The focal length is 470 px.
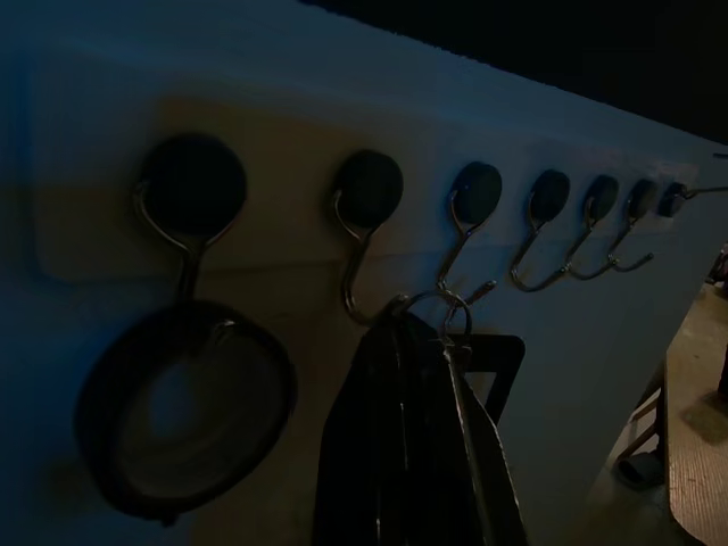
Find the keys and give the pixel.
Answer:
(455, 324)

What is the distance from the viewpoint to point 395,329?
98mm

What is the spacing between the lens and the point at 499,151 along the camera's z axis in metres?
0.139

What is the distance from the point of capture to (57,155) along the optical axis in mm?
73

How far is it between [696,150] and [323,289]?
0.222m

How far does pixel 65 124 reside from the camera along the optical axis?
0.073 meters

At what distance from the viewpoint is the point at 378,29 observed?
3.88 inches

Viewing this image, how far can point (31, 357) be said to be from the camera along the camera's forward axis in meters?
0.084

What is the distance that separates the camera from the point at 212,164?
3.33 inches

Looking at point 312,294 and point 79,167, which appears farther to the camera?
point 312,294

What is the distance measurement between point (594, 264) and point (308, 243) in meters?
0.162

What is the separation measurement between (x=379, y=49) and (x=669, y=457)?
2.088ft

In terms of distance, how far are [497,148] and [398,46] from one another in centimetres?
4.9

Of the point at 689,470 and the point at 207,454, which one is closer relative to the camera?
the point at 207,454

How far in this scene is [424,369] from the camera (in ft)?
0.282

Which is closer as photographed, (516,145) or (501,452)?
(501,452)

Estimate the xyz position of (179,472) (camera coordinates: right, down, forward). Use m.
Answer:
(-0.041, 0.043, 0.100)

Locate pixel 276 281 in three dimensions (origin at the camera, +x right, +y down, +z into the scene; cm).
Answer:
(-2.1, 0.2, 10.9)
